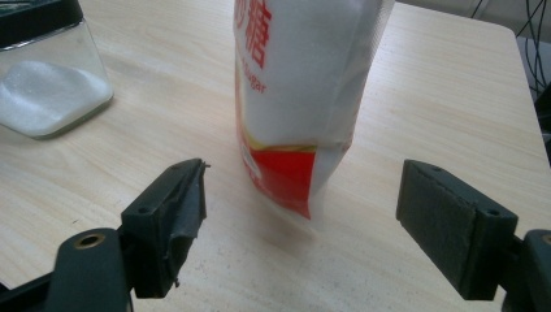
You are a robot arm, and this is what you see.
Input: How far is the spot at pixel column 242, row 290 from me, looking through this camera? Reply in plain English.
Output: Roughly 14.4 centimetres.
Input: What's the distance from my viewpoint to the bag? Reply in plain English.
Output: The depth is 10.6 centimetres.
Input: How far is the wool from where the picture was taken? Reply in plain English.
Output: No wool in view, so I can't say.
